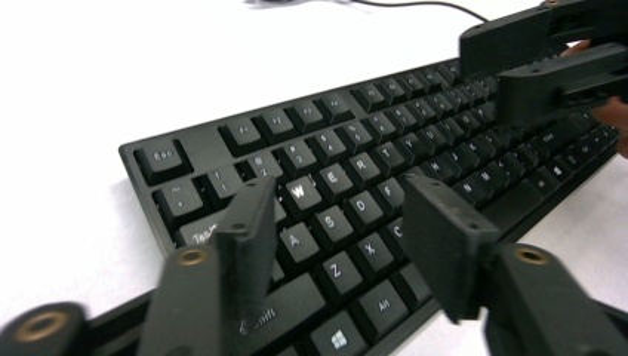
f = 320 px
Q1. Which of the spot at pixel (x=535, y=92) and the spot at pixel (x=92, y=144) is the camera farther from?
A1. The spot at pixel (x=92, y=144).

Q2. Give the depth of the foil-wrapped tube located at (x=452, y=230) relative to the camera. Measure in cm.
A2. Foil-wrapped tube not found.

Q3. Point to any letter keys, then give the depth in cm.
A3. (x=331, y=221), 14.2 cm

